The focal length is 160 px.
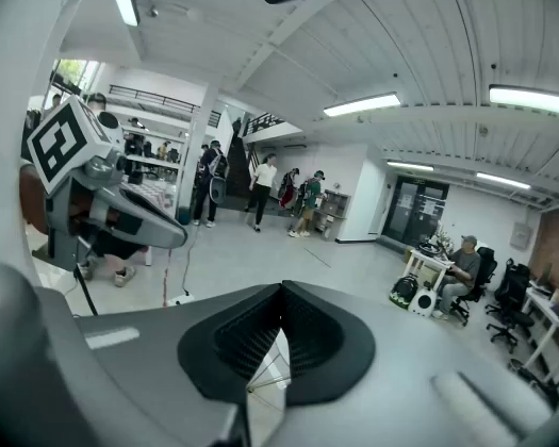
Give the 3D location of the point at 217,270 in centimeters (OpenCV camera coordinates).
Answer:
(-67.0, 52.3, 168.7)

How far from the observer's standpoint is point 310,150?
4562 mm

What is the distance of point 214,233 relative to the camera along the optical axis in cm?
255.9

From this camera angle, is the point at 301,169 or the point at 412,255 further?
the point at 301,169

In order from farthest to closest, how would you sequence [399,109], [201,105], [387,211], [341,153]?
[387,211] → [341,153] → [201,105] → [399,109]

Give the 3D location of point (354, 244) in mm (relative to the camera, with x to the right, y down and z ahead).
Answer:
(1942, 570, 3986)

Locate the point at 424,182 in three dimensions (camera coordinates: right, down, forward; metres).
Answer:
(4.239, -1.105, 3.619)

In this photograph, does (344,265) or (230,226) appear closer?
(344,265)

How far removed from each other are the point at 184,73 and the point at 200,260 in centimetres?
295.4

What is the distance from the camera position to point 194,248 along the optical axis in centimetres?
195.8

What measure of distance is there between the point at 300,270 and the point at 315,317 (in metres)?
2.184

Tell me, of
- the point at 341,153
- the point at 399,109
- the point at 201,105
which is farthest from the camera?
the point at 341,153

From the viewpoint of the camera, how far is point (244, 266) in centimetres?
192.5

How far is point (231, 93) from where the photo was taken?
7.420 feet

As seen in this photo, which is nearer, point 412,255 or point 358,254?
point 412,255

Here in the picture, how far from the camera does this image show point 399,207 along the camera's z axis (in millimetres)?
4204

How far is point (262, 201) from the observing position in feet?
10.077

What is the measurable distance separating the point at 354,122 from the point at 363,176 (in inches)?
54.78

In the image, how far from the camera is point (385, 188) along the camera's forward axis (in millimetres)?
4076

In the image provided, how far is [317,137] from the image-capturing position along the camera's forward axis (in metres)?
3.887

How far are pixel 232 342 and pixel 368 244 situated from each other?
506.2cm

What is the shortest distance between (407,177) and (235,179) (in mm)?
5309

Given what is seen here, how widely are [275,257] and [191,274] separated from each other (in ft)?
3.959
